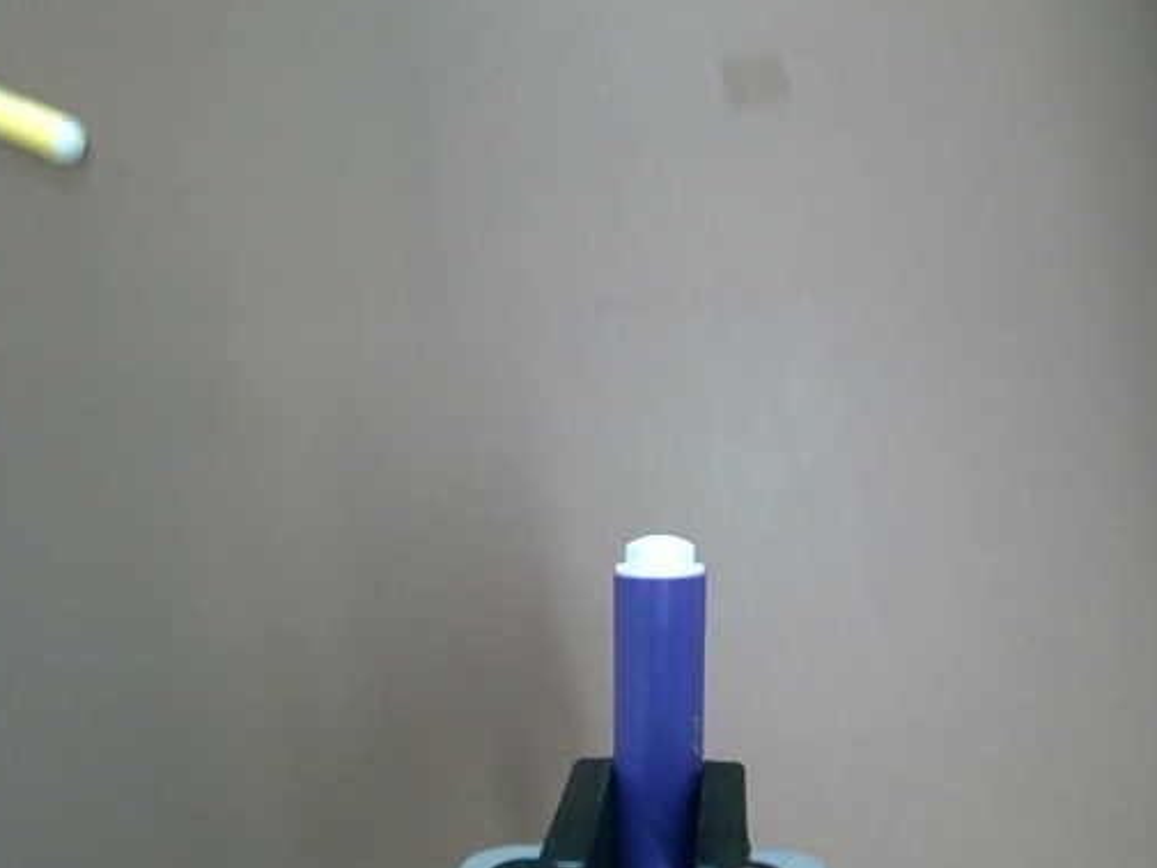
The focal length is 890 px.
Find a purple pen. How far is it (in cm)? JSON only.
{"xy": [655, 579], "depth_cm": 14.9}
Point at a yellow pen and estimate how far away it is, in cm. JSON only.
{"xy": [8, 115], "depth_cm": 37.1}
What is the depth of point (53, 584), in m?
0.372
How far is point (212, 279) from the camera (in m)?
0.385
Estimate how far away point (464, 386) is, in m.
0.391
